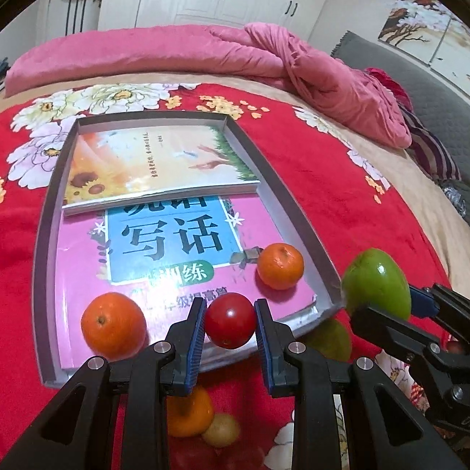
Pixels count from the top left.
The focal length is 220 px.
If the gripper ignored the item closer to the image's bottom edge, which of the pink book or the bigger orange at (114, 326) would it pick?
the pink book
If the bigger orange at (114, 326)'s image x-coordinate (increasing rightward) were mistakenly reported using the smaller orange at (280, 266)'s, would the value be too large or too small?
too large
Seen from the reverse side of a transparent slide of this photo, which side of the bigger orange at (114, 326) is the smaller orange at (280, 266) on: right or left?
left
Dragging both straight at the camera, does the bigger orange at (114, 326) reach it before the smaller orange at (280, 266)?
yes
